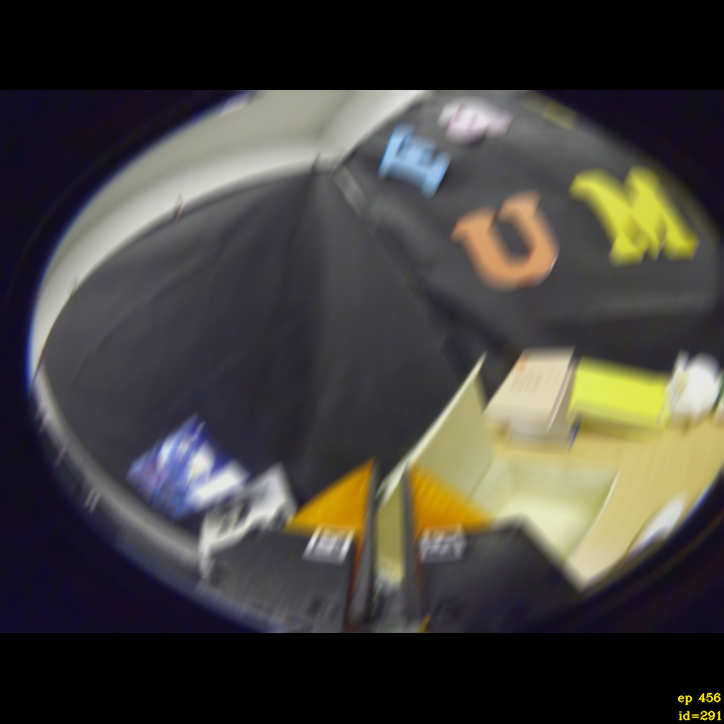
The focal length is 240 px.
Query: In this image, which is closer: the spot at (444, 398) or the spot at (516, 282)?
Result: The spot at (516, 282)
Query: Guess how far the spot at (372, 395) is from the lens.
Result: Around 0.906 meters
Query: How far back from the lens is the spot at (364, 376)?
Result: Around 0.901 meters
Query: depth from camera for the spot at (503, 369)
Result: Around 0.849 meters
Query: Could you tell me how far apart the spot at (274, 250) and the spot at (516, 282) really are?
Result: Around 0.874 meters
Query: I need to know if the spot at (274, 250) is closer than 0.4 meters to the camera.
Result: Nope
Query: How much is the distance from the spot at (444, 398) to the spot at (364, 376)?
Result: Around 0.375 meters
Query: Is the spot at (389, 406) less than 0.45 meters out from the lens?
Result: Nope
